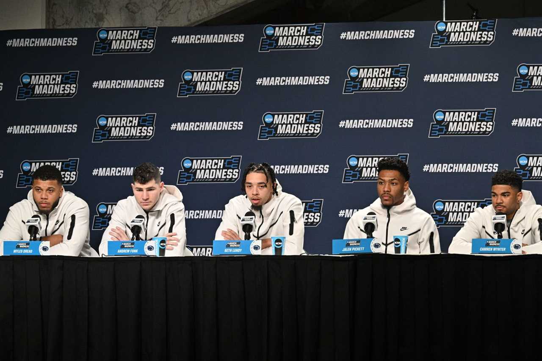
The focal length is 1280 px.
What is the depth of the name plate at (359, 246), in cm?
694.5
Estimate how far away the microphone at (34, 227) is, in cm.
748.8
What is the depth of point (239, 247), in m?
6.934
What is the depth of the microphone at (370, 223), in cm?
740.6
